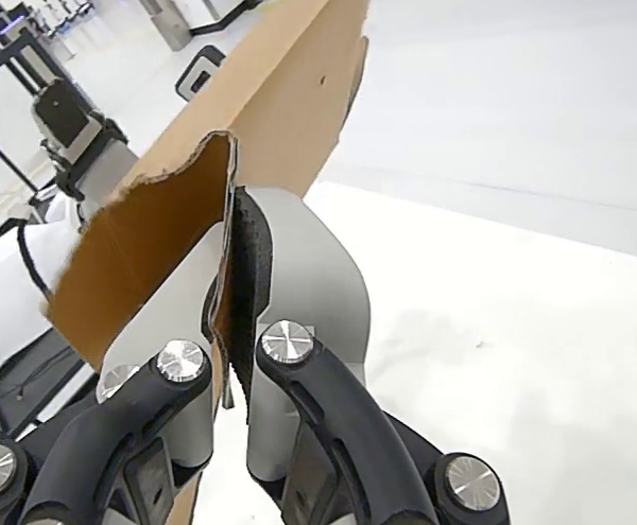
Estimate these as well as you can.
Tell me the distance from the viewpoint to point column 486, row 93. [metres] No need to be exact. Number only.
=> 1.91
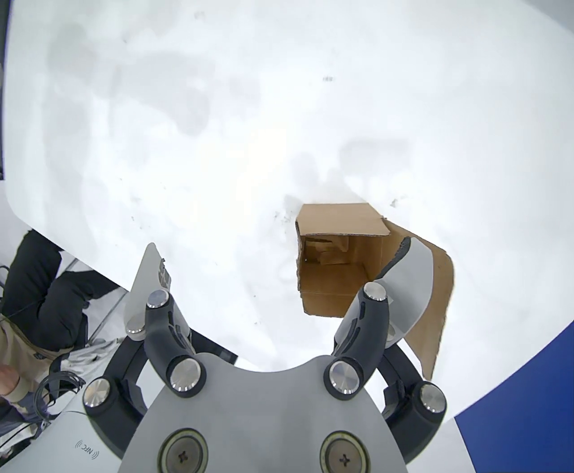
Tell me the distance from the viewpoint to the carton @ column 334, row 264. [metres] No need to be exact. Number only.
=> 0.28
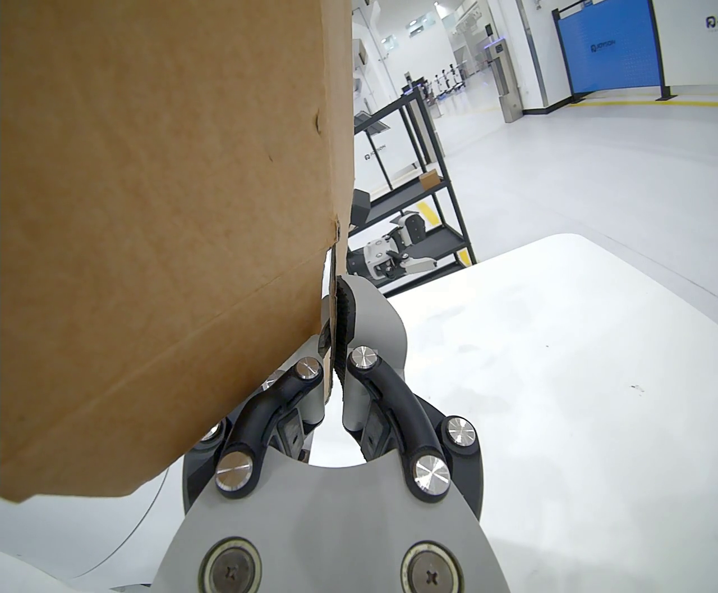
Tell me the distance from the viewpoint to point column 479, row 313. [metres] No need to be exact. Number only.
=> 0.51
